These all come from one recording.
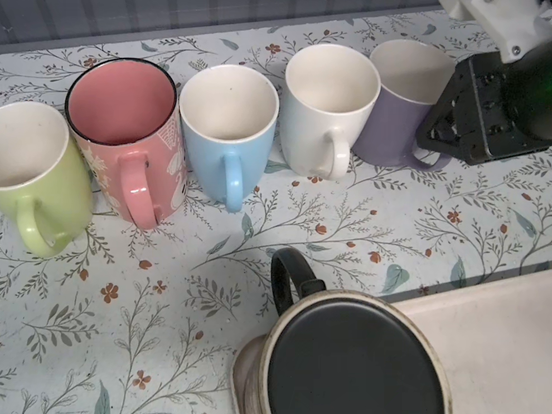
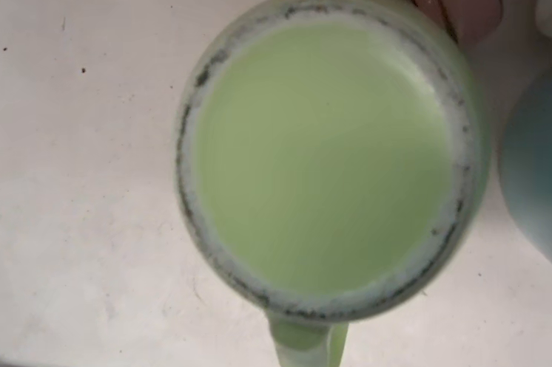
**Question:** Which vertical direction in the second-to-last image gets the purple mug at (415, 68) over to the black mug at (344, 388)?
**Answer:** down

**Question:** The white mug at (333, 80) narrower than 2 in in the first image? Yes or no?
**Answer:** no

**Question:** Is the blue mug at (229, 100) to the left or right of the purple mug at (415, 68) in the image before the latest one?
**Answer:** left

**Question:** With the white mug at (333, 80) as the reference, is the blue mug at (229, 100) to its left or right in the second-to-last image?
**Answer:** left

